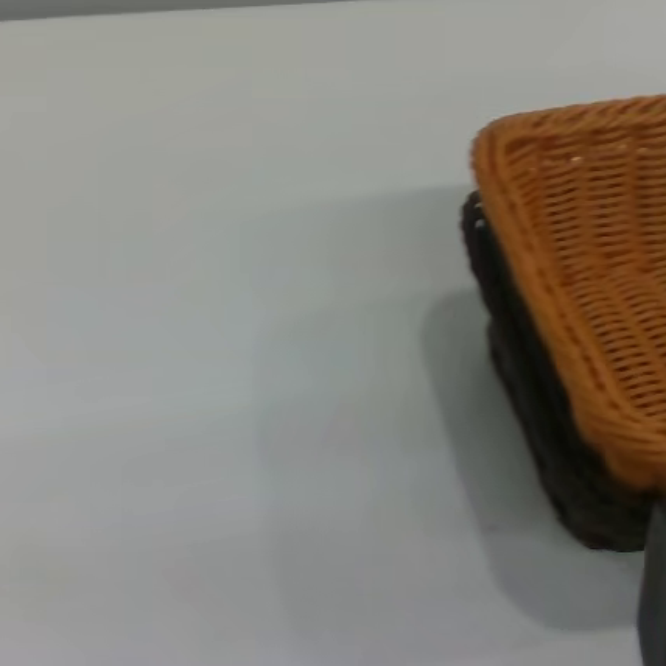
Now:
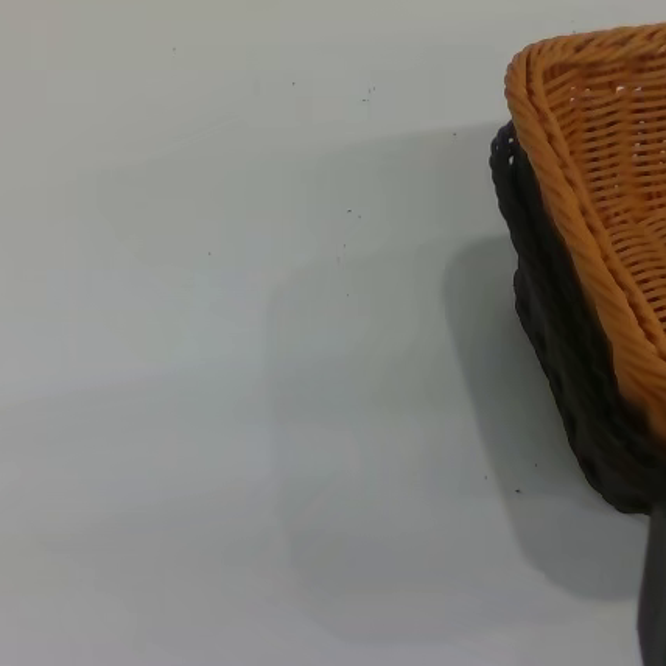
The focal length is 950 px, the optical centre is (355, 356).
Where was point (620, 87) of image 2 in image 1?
[576, 158]
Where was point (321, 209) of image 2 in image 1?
[307, 268]
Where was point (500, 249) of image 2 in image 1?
[472, 302]
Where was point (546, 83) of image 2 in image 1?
[508, 155]
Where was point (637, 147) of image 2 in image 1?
[595, 210]
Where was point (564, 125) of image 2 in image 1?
[525, 193]
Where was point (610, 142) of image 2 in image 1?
[570, 206]
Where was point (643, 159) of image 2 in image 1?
[601, 221]
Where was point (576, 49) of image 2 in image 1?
[534, 124]
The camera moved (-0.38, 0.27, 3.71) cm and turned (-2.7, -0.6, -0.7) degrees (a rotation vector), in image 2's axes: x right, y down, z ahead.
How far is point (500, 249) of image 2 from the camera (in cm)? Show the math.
Match in image 1: (472, 302)
Lens distortion: small
Without the rotation = (472, 302) rotated by (2.7, 0.6, 0.7) degrees = (484, 258)
Disparity in x = 484 - 500 = -16 px
Pixels from centre = 484 - 355 = 129 px
Depth = (focal length * move right - pixels from centre * move ahead) / disparity = (950 * (-0.38) - 129 * 3.71) / (-16) = (-361 - 478.59) / (-16) = -839.59 / (-16) = 52.5 cm
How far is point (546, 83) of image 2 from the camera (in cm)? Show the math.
Match in image 1: (508, 155)
Lens distortion: small
Without the rotation = (508, 155) rotated by (2.7, 0.6, 0.7) degrees = (523, 109)
Disparity in y = 109 - 83 = 26 px
Pixels from centre = 109 - 356 = -247 px
Depth = (focal length * move down - pixels from centre * move ahead) / disparity = (950 * 0.27 - (-247) * 3.71) / 26 = (256.5 - (-916.37)) / 26 = 1172.87 / 26 = 45.1 cm
